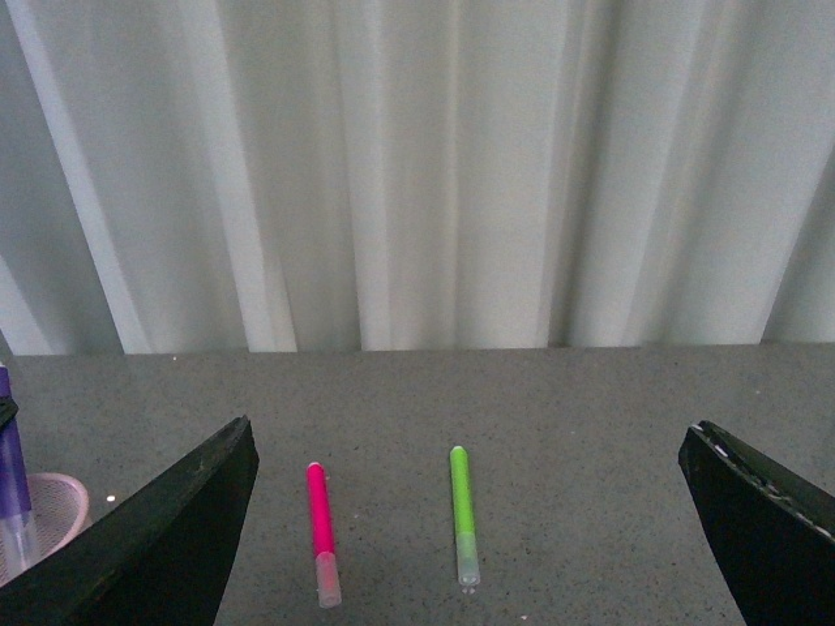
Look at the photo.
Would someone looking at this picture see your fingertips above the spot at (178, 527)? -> yes
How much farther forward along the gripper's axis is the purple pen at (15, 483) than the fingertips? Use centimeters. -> 15.5
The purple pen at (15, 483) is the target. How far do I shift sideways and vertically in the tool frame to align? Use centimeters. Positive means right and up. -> (-26.5, -18.5)
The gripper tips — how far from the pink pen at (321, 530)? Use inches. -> 13.6
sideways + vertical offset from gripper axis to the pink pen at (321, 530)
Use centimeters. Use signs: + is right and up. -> (-8.4, -27.5)
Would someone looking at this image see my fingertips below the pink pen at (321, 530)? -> no
